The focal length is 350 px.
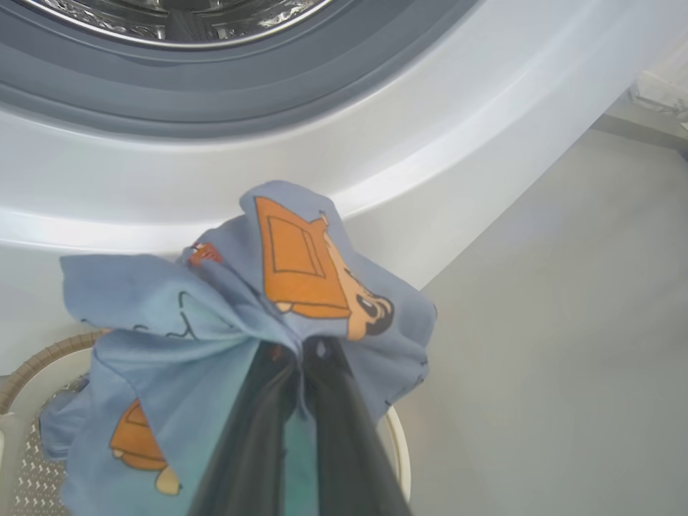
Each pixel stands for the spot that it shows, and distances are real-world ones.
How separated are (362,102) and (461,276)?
54.6 centimetres

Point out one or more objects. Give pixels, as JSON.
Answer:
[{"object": "clothes", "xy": [310, 272]}]

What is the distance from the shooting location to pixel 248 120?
19.7 cm

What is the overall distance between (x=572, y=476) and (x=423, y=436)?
23.5cm

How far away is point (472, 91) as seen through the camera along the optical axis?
224 millimetres

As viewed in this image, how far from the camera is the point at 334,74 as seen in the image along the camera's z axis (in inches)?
7.71

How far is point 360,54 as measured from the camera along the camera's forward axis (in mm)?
193

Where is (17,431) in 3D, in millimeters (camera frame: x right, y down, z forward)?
(-239, 128, 234)

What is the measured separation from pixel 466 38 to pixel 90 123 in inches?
7.92

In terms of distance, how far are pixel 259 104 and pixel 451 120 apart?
12.4 centimetres

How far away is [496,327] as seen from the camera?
2.119 ft

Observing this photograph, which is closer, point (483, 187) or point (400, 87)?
point (400, 87)

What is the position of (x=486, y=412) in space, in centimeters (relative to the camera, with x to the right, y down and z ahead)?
(20.2, 22.0, 53.2)

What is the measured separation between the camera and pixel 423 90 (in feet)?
0.70

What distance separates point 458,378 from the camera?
54.9cm

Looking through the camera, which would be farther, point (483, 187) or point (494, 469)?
point (494, 469)

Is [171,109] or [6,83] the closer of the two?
[6,83]

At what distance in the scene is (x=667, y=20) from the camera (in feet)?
0.68
